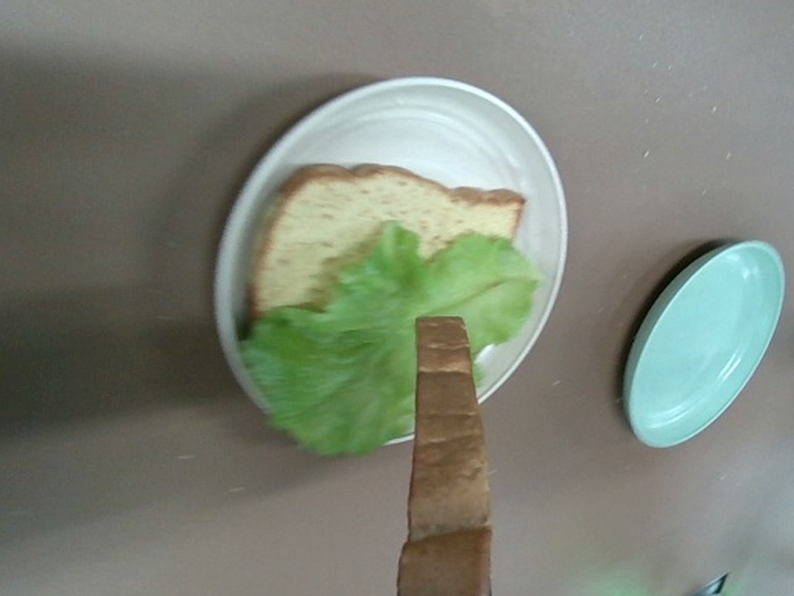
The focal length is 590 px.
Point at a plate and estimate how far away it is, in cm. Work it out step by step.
Position in the image: (703, 338)
Edges: (638, 436), (767, 243)
Apparent span = sqrt((767 - 638)^2 + (436 - 243)^2) = 232 px
Physical span: about 19.6 cm
Distance = focal length * physical span / apparent span = 590 * 19.6 / 232 = 49.8 cm
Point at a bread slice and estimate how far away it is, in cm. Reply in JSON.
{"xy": [330, 211], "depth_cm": 26.6}
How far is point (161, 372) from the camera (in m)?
0.28
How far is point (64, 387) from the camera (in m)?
0.25
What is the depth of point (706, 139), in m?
0.42
